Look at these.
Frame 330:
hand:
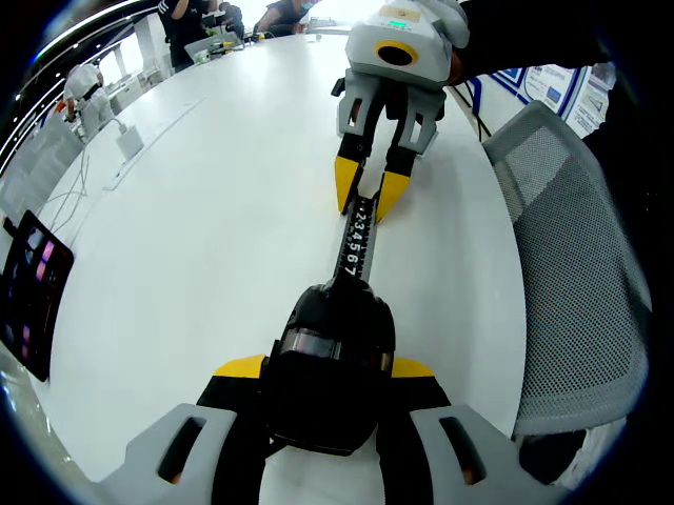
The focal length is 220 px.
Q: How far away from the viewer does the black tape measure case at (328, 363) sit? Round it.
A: 3 in
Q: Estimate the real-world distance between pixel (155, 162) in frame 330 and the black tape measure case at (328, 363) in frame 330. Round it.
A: 15 in
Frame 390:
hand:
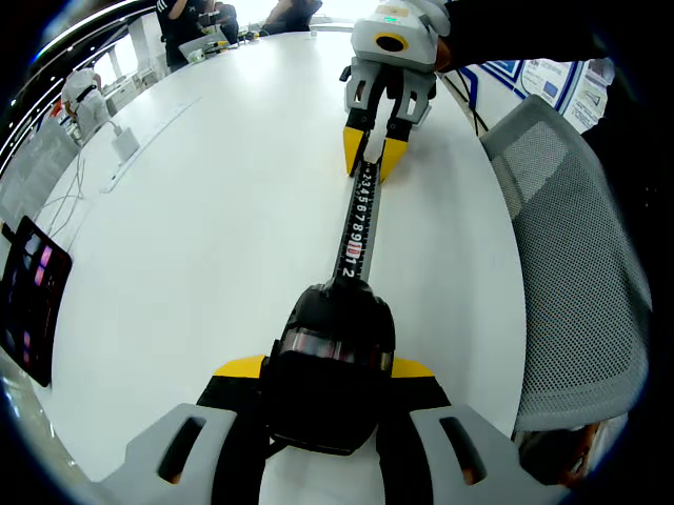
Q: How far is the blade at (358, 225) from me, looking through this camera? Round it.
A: 7 in
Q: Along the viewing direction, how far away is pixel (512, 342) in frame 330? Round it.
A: 6 in
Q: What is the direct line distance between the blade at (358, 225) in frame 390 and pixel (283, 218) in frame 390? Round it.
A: 3 in
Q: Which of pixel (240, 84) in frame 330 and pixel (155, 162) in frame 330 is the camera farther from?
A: pixel (240, 84) in frame 330
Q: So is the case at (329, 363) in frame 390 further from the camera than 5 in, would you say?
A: no
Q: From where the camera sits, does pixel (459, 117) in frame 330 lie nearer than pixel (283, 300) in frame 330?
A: no
